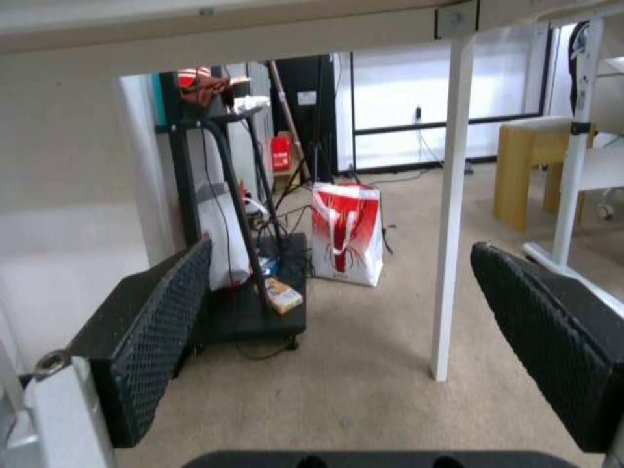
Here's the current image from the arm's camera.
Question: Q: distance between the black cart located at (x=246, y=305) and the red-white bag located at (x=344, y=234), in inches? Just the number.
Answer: 17.3

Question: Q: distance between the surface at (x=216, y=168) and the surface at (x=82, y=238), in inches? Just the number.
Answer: 21.3

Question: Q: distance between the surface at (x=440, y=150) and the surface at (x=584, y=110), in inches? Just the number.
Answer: 72.2

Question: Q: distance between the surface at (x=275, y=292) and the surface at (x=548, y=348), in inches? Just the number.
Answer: 42.3

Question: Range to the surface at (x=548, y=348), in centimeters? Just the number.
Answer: 8.3

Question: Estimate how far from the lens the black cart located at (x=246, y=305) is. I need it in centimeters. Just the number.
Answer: 112.0

